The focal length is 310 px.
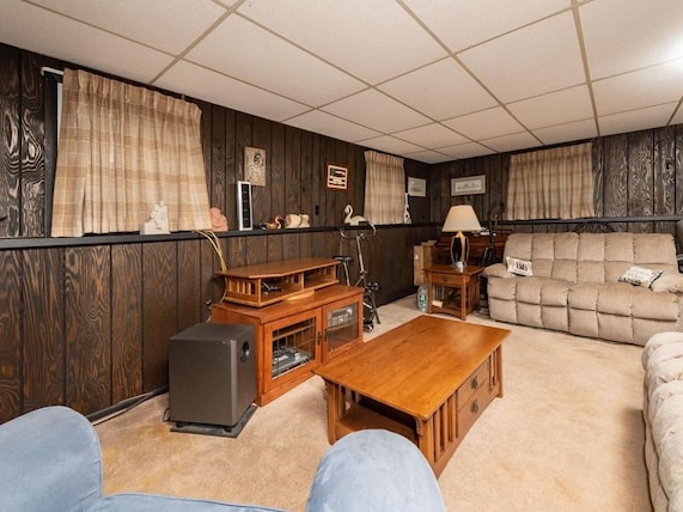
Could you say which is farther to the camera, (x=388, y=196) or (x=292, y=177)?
(x=388, y=196)

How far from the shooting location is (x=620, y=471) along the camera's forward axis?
1.49 m

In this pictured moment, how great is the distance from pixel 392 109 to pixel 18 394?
3.22m

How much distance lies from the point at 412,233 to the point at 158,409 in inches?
158

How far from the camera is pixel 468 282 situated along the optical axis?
153 inches

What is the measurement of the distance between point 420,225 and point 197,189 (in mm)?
3685

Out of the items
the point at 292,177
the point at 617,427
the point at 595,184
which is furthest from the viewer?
the point at 595,184

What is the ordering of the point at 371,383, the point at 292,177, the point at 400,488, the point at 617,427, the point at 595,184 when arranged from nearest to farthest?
the point at 400,488, the point at 371,383, the point at 617,427, the point at 292,177, the point at 595,184

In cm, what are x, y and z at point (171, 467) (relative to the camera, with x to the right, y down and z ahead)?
(-82, 101, 147)

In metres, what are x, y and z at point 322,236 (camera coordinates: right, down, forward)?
(-0.23, -0.23, 3.55)

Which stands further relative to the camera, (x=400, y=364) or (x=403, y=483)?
(x=400, y=364)

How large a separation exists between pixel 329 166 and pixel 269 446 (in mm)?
2846

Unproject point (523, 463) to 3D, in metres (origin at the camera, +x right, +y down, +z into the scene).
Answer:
(0.86, 0.99, 1.55)

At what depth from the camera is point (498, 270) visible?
12.6 feet

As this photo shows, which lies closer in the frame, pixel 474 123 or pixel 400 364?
pixel 400 364

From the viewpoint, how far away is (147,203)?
2112 millimetres

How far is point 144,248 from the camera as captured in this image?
2.08m

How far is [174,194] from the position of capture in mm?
2250

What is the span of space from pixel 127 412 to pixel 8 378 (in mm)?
634

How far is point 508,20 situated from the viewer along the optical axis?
1.63 metres

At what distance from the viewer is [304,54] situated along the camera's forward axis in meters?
1.86

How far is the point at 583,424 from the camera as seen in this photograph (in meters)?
1.85

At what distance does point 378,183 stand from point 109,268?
3.21m
